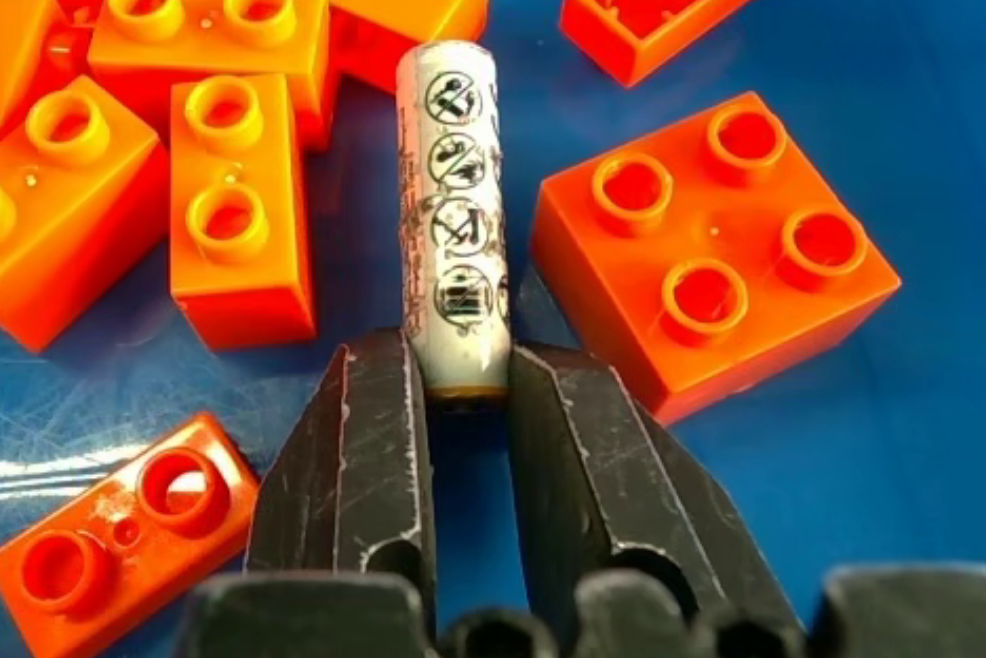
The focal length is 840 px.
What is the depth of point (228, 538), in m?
0.094
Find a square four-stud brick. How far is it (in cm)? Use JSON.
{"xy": [708, 254], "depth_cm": 9.5}
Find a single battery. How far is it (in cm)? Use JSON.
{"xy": [449, 249], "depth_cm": 10.5}
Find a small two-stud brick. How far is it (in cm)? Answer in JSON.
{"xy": [121, 536], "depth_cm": 9.5}
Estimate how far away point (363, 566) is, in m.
0.065
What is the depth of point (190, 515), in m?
0.091
